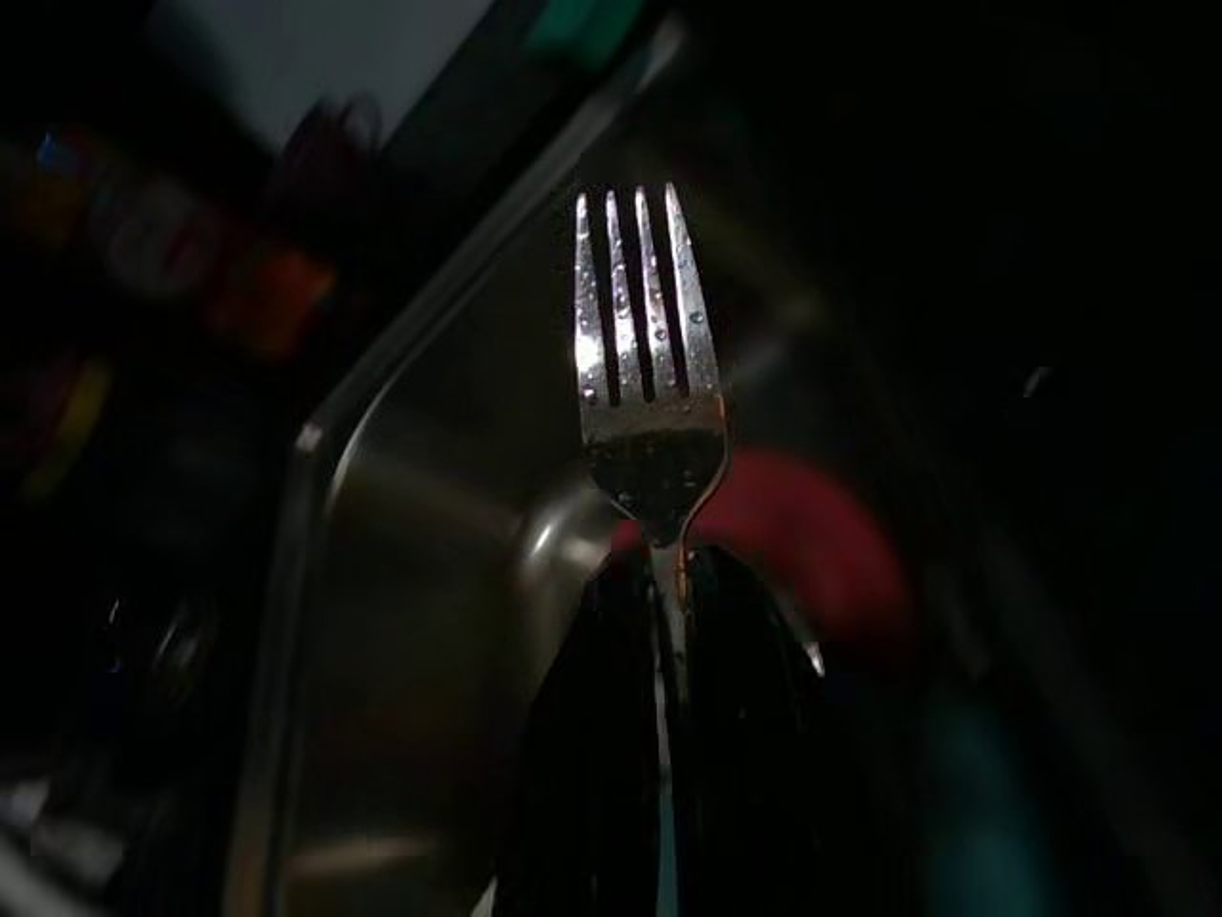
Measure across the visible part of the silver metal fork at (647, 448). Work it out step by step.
Physical size ≈ 2.2 cm
Endpoints: (588, 455), (727, 441)
Apparent size = √((727 − 588)² + (455 − 441)²) = 140 px
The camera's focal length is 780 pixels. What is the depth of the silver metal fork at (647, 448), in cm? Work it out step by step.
Depth = focal length × physical size ÷ apparent size = 780 × 2.2 ÷ 140 = 12.3 cm
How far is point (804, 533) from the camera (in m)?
0.385
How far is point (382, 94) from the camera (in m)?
0.589
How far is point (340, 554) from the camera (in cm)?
46.8
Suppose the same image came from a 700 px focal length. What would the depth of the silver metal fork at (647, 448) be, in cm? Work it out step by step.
Depth = focal length × physical size ÷ apparent size = 700 × 2.2 ÷ 140 = 11.0 cm
